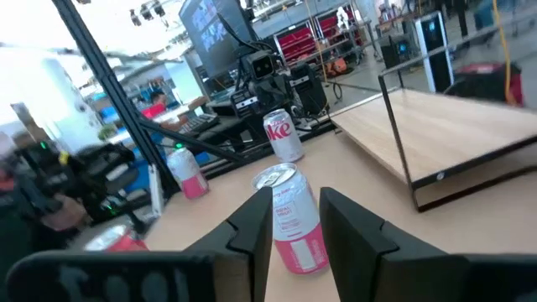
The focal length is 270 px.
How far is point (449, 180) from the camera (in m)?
0.374
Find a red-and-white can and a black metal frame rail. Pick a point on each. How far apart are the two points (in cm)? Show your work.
Red-and-white can: pixel (280, 130), depth ≈ 62.7 cm
Black metal frame rail: pixel (416, 184), depth ≈ 33.1 cm
Gap across the image ≈ 18.0 cm
Depth gap = 62.7 - 33.1 = 29.6 cm
Distance = √(gap across the image² + depth gap²) = √(18.0² + 29.6²) = 34.6 cm
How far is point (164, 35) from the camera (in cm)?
421.9
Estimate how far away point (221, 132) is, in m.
1.142
